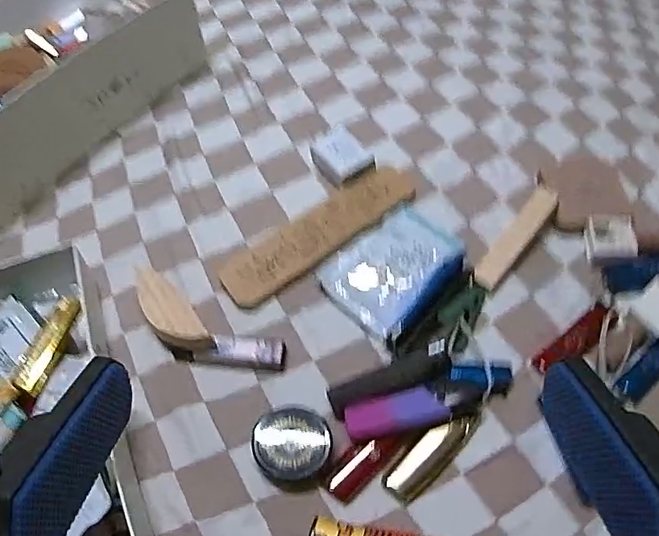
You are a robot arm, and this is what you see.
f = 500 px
the spot at (100, 280) depth ... 37.7 centimeters
depth gap the spot at (179, 117) vs the spot at (640, 356) ... 18.2 centimeters
the spot at (215, 122) distance from lens ... 46.7 centimeters
which farther the spot at (279, 35) or the spot at (482, 319) ... the spot at (279, 35)
the spot at (608, 363) depth ... 30.1 centimeters
